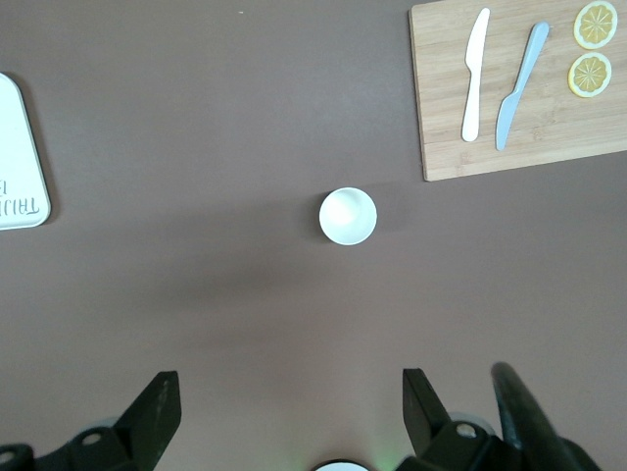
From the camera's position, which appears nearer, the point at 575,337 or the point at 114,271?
the point at 114,271

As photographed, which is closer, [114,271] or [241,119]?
[241,119]

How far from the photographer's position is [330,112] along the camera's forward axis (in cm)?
55.0

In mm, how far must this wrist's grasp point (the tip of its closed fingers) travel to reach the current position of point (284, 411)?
552

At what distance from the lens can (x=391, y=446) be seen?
2.230ft

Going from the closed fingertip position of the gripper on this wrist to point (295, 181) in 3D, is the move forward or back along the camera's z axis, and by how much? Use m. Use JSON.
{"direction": "forward", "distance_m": 0.407}

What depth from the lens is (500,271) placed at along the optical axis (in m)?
0.61

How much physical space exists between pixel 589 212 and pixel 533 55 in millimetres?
257

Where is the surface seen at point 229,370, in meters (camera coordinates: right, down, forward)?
(-0.145, 0.225, 0.637)

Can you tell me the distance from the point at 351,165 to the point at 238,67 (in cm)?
21.2

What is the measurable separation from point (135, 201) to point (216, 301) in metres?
0.20

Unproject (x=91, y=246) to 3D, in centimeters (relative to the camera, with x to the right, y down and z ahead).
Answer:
(-34.9, 1.5, 58.6)

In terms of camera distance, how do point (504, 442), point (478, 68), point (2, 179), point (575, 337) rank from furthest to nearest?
1. point (575, 337)
2. point (2, 179)
3. point (478, 68)
4. point (504, 442)

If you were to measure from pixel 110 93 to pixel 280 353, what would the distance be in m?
0.47

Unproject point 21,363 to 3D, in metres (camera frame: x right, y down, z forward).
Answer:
(-0.491, 0.211, 0.626)

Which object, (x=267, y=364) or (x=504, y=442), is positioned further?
(x=267, y=364)

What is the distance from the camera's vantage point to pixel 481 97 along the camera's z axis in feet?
1.75

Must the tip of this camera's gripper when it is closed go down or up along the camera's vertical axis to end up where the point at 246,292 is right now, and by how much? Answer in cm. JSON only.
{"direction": "down", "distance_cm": 2.9}

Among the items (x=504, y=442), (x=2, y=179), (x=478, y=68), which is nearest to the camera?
(x=504, y=442)

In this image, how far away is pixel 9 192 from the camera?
22.14 inches

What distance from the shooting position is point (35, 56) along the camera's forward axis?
0.52 meters

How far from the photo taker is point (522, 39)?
1.698ft

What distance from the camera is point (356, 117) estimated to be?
1.811ft

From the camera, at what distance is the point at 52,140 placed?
0.55 meters

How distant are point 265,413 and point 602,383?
0.59 meters

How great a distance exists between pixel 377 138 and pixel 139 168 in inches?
14.02

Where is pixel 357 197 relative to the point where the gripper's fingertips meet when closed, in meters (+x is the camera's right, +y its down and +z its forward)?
(0.068, -0.114, 0.361)
